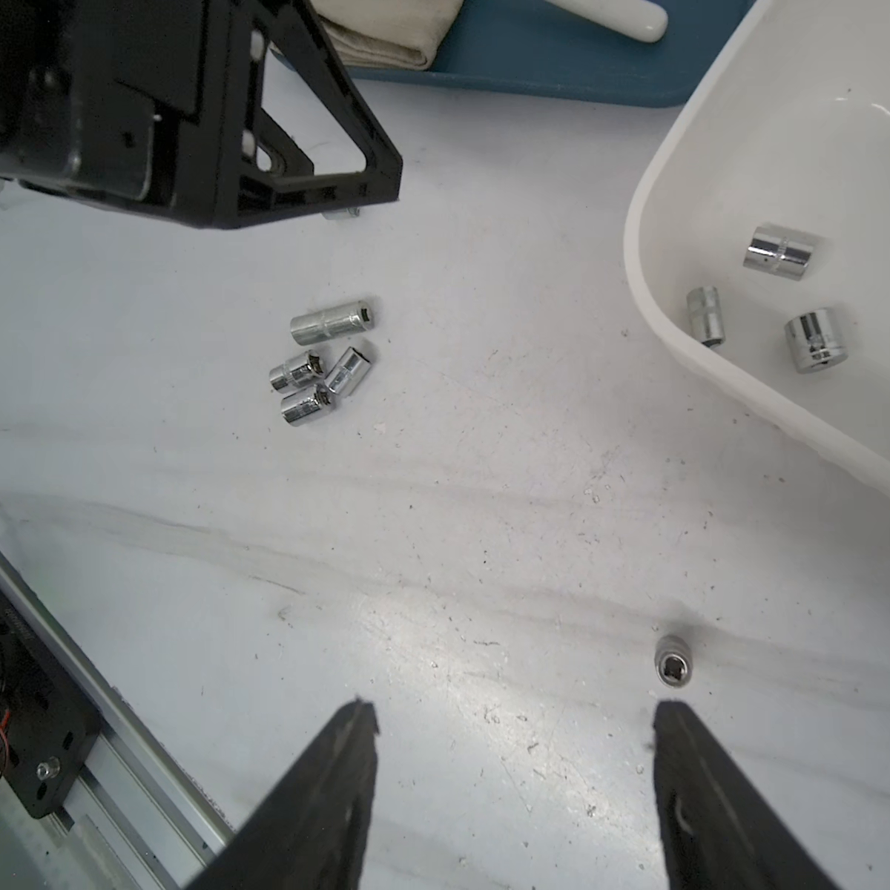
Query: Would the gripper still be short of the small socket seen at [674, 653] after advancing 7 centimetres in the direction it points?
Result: Yes.
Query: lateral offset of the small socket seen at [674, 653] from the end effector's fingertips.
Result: Close to 6.4 centimetres to the right.
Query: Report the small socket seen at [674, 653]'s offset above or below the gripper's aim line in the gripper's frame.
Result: You'd move 7.5 centimetres down.
